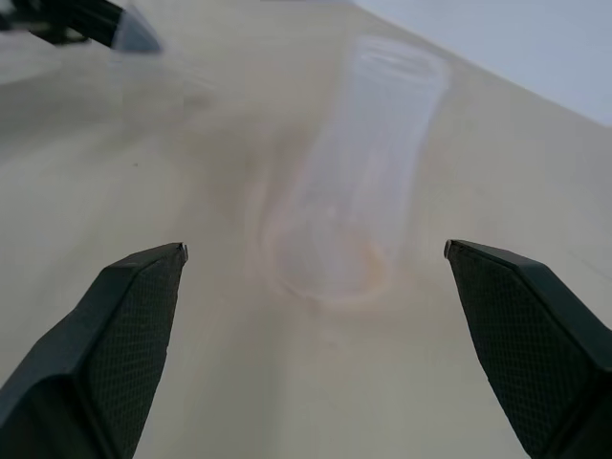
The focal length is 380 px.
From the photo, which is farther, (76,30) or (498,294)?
(76,30)

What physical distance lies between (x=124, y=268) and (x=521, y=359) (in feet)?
0.252

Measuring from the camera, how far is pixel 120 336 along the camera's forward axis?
0.064 metres

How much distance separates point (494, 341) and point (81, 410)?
0.077 m

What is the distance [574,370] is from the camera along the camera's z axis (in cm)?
5.8

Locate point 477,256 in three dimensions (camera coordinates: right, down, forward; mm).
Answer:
(41, 6, 86)

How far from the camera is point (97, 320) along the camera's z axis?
6.1 cm

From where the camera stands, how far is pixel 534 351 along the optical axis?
0.218 feet

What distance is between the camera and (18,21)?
0.219 m

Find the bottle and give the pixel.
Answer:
(359, 186)

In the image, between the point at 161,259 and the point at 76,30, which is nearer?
the point at 161,259

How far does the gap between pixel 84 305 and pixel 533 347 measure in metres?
0.079

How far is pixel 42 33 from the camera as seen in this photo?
0.232 metres

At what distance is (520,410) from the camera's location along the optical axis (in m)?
0.070

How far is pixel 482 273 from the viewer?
84 millimetres

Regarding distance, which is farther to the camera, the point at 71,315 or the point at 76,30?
the point at 76,30

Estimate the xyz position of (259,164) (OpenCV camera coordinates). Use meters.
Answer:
(-0.031, -0.047, 0.280)
